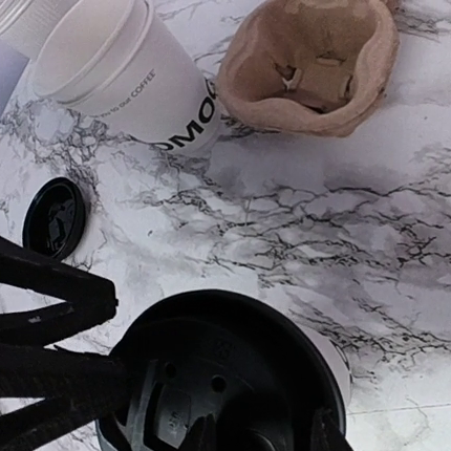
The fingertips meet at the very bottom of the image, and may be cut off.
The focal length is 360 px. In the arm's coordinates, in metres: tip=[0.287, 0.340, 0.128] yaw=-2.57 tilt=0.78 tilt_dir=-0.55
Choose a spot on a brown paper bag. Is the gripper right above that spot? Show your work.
Brown paper bag: pixel (307, 63)
Going straight down, the gripper lands at: (262, 432)
Error right in the image ≈ -0.003 m
Error up in the image ≈ 0.211 m
Image right, in the arm's axes = (cos(yaw), sin(yaw)) = (cos(-2.57), sin(-2.57)) = (-0.841, -0.541)
Image up, in the arm's axes = (-sin(yaw), cos(yaw)) = (0.541, -0.841)
Move = error right × image right + error up × image up = -0.003 × (-0.841, -0.541) + 0.211 × (0.541, -0.841) = (0.117, -0.176) m
Goal = tip + move = (0.287, 0.340) + (0.117, -0.176) = (0.404, 0.164) m
Length of the move = √(0.117² + (-0.176)²) = 0.211 m
Lined up (within 0.02 m)? 0.211 ≥ 0.02, so no
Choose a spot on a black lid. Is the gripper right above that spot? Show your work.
Black lid: pixel (54, 226)
Going straight down, the gripper lands at: (262, 432)
Error right in the image ≈ -0.270 m
Error up in the image ≈ 0.130 m
Image right, in the arm's axes = (cos(yaw), sin(yaw)) = (cos(-2.57), sin(-2.57)) = (-0.841, -0.541)
Image up, in the arm's axes = (-sin(yaw), cos(yaw)) = (0.541, -0.841)
Move = error right × image right + error up × image up = -0.270 × (-0.841, -0.541) + 0.130 × (0.541, -0.841) = (0.297, 0.037) m
Goal = tip + move = (0.287, 0.340) + (0.297, 0.037) = (0.584, 0.377) m
Length of the move = √(0.297² + 0.037²) = 0.299 m
Lined up (within 0.02 m)? 0.299 ≥ 0.02, so no
